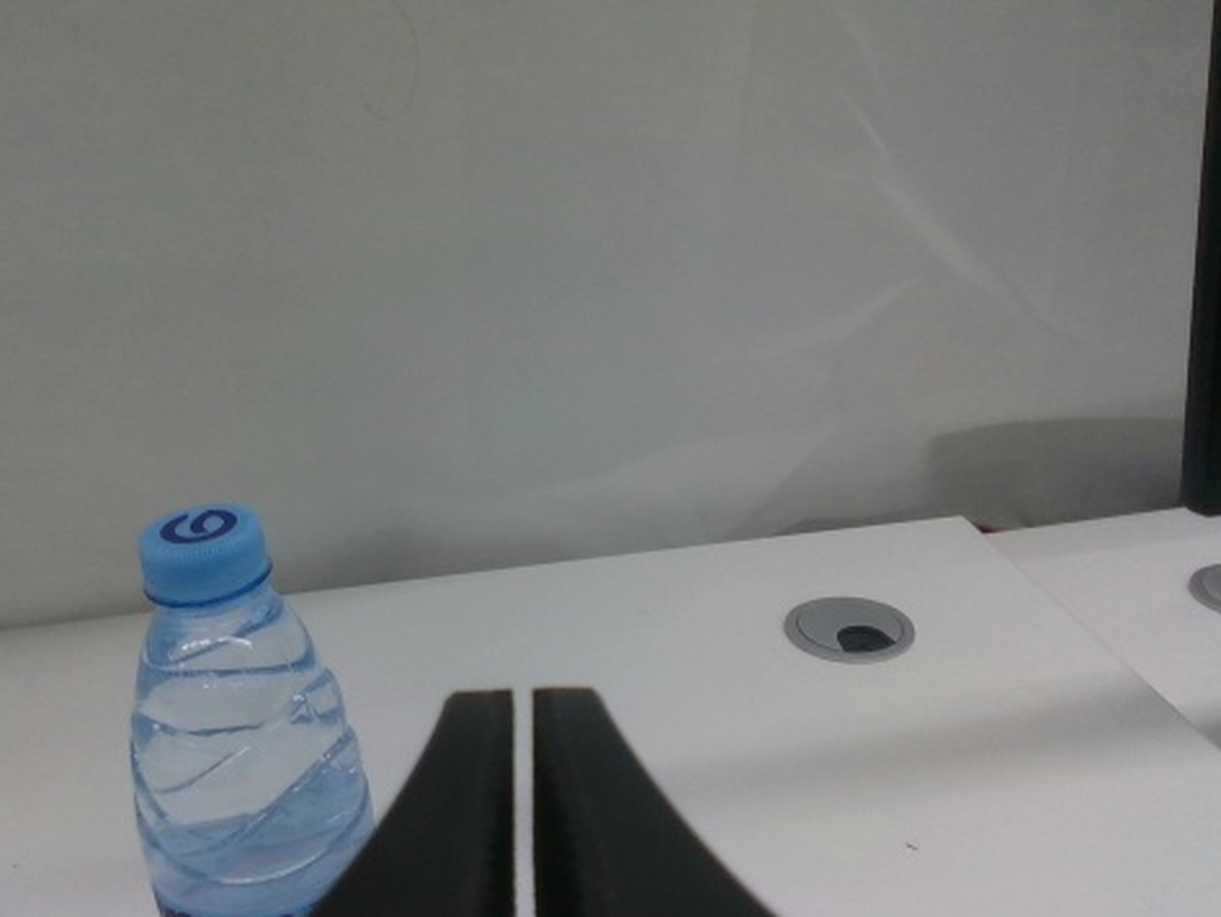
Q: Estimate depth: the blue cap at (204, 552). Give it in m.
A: 0.275
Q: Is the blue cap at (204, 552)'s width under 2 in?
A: Yes.
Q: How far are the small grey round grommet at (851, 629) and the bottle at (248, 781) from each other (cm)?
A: 33.5
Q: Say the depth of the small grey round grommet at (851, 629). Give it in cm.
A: 53.3
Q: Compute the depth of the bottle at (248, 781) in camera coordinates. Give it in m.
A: 0.288
